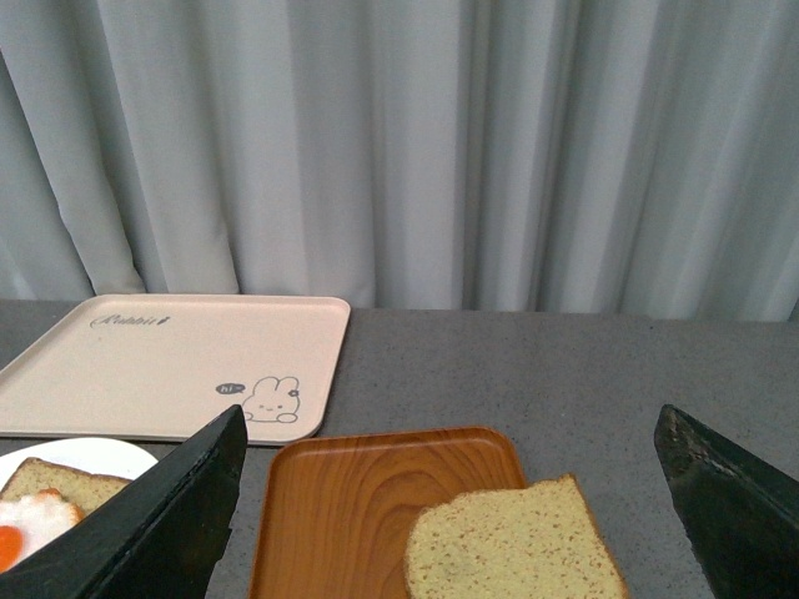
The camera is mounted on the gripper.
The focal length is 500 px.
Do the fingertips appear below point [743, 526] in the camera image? no
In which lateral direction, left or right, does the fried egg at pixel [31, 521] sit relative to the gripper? left
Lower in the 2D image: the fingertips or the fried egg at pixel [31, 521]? the fried egg at pixel [31, 521]
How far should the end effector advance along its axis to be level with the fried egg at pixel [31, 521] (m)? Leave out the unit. 0.158
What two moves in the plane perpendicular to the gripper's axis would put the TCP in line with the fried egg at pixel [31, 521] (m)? left 0.280, down 0.250
